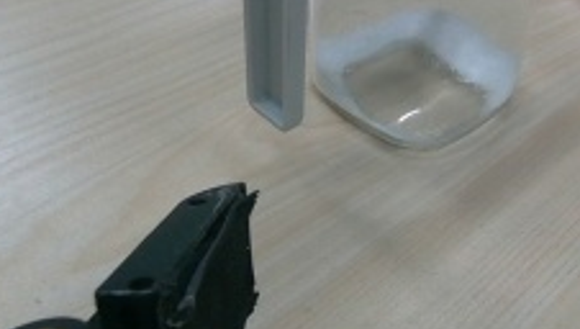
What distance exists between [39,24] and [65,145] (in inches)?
3.63

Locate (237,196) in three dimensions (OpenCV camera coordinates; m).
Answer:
(-0.008, 0.005, 0.097)

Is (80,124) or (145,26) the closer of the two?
(80,124)

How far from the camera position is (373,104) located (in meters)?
0.208

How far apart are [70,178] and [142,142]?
0.027m

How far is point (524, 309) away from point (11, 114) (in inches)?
7.80

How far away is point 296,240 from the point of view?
179mm

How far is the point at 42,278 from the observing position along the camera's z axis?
0.570 feet

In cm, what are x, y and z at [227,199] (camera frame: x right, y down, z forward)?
(-1.0, 0.6, 9.4)

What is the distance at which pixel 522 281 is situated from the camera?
161mm

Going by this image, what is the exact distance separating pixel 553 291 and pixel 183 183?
4.98 inches

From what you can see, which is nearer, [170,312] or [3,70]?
[170,312]

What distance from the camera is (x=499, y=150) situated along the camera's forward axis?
0.671ft

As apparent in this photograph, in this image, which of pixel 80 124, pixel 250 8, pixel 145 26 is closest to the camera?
pixel 250 8

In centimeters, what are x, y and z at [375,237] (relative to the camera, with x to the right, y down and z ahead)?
(2.8, 2.4, 17.8)

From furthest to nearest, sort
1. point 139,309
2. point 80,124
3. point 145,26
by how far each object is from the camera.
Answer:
1. point 145,26
2. point 80,124
3. point 139,309

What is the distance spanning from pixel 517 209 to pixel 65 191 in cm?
15.2

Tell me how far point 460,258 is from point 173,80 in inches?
5.55

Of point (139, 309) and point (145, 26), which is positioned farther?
point (145, 26)

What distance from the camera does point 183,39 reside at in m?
0.268

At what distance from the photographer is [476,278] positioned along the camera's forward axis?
0.537ft

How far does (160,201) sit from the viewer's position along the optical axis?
0.637ft

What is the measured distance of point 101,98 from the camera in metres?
0.237
